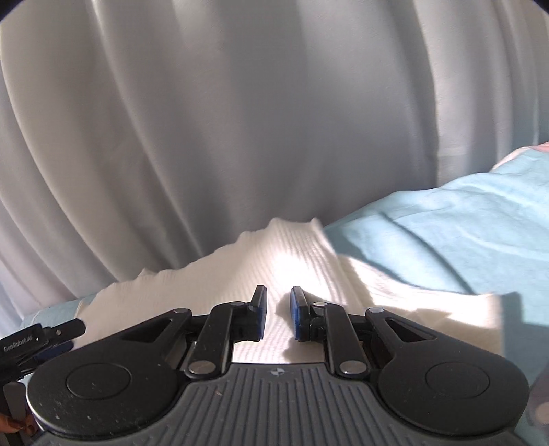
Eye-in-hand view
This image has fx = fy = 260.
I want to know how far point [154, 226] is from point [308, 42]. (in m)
I get 0.301m.
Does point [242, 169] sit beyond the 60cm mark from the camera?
nope
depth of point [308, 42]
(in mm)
Depth: 207mm.
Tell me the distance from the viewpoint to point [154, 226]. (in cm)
Roughly 32.7cm from the viewpoint.
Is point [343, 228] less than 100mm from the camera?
nope
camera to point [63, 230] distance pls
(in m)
I'd say 0.304m.
